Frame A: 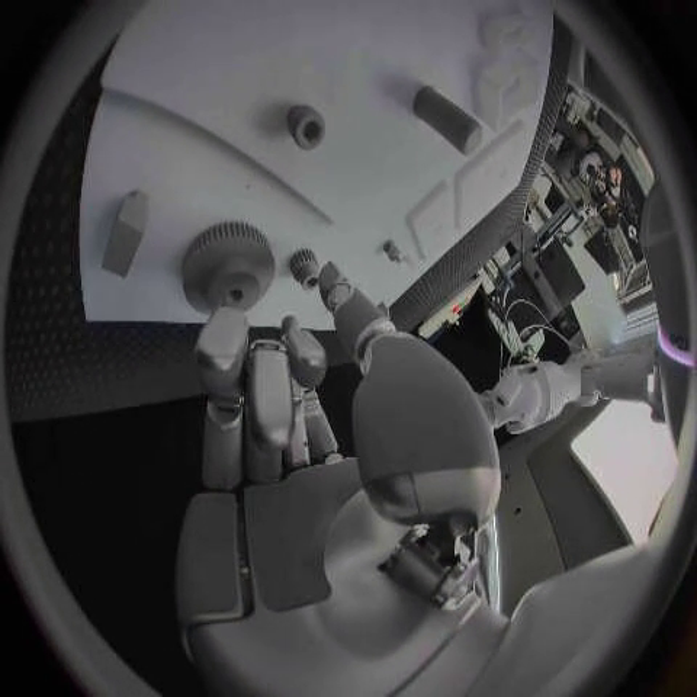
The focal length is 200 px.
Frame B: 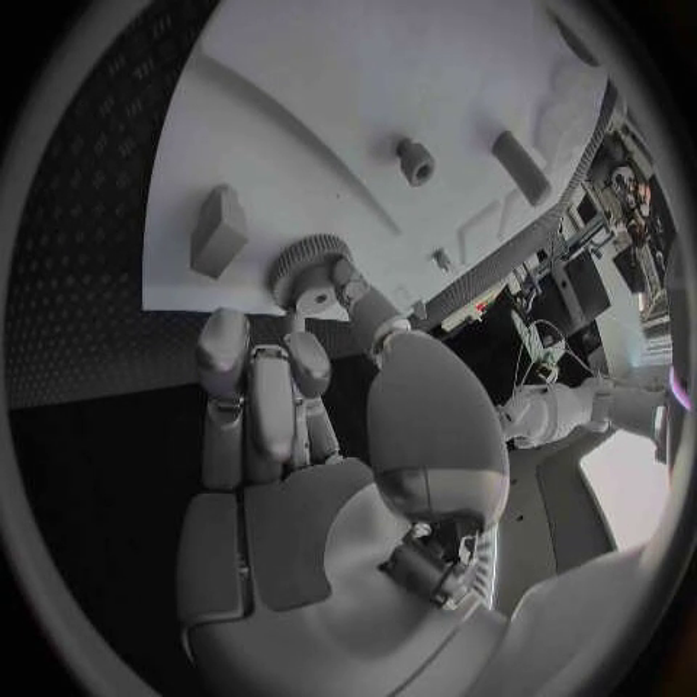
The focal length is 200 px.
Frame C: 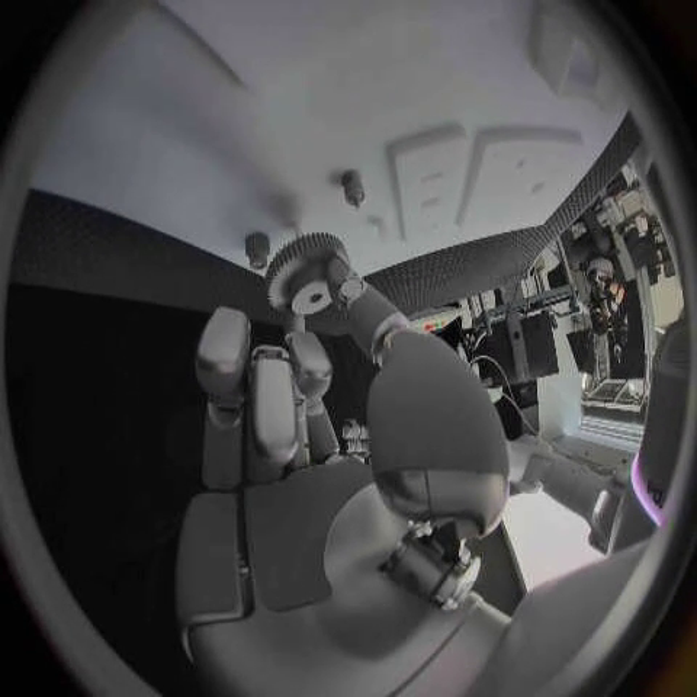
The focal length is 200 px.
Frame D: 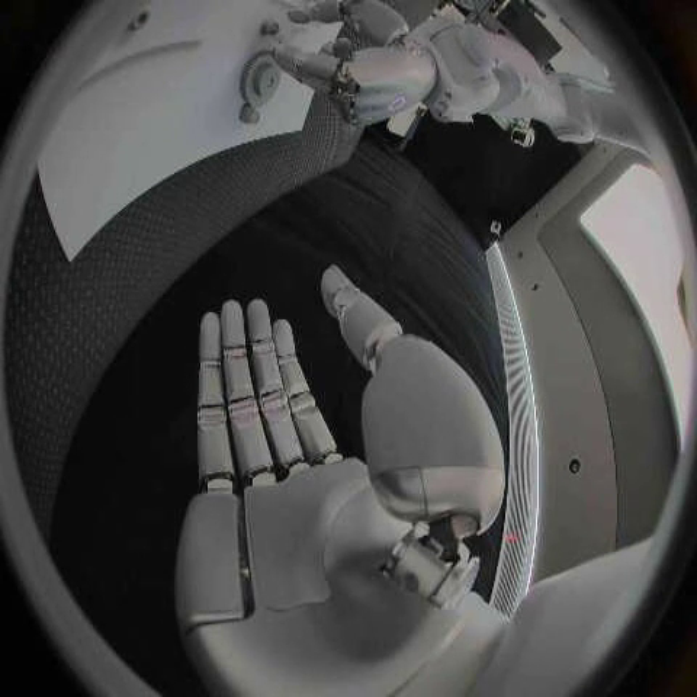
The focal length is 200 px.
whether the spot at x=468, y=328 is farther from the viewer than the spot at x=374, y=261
Yes.

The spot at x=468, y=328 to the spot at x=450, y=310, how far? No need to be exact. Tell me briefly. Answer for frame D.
roughly 0.20 m

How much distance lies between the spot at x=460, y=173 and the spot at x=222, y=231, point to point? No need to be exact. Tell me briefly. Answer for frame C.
Straight line: 0.19 m.

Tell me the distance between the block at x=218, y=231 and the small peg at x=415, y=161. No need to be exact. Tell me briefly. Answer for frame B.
About 0.07 m, straight-line.

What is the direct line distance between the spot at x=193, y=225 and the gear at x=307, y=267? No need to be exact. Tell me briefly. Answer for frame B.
Looks like 0.07 m.

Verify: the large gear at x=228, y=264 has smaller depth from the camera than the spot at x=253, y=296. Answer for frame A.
Yes.

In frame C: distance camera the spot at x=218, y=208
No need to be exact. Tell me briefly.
Roughly 0.11 m.

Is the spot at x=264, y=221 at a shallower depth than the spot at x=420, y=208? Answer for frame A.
Yes.

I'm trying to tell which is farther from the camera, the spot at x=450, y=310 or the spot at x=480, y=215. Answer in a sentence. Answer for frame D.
That would be the spot at x=480, y=215.

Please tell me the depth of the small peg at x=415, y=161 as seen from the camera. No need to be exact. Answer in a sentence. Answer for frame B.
Its depth is about 0.06 m.

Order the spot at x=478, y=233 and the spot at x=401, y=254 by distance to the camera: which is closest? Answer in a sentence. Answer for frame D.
The closer one is the spot at x=401, y=254.

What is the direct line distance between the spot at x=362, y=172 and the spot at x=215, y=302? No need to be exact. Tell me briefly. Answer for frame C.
About 0.25 m apart.

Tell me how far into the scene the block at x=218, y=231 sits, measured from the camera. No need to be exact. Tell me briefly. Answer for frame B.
0.05 m, roughly.

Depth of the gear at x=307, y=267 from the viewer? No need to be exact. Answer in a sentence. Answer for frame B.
It's about 0.12 m away.

